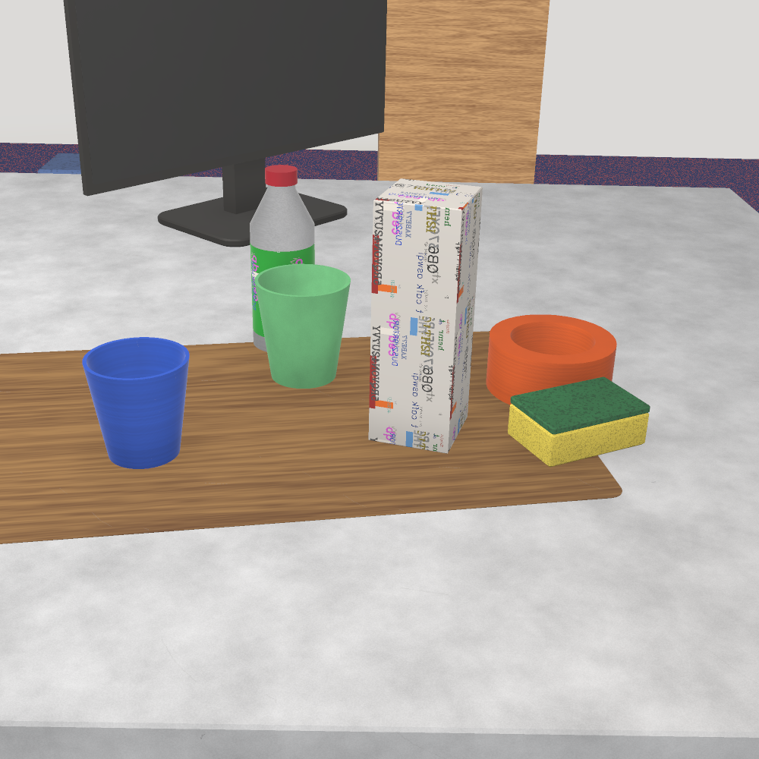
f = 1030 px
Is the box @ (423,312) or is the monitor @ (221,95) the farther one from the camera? I'd go with the monitor.
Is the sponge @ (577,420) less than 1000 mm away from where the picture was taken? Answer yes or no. Yes
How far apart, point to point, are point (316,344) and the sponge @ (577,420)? 242 mm or so.
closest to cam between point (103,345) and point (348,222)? Point (103,345) sits closer.
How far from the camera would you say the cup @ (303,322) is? Close to 896 mm.
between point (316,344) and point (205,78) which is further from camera Point (205,78) is further.
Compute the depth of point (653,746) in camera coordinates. 564 mm, roughly.
